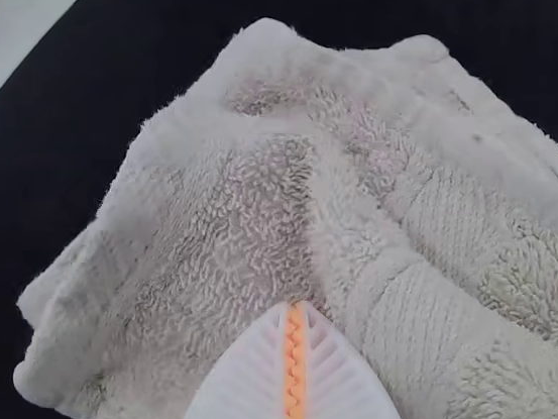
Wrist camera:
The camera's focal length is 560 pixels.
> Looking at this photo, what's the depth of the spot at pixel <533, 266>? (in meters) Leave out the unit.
0.114
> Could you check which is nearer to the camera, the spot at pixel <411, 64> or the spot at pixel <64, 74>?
spot at pixel <411, 64>
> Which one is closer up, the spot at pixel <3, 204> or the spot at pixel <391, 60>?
spot at pixel <391, 60>
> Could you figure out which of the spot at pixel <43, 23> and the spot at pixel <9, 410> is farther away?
spot at pixel <43, 23>
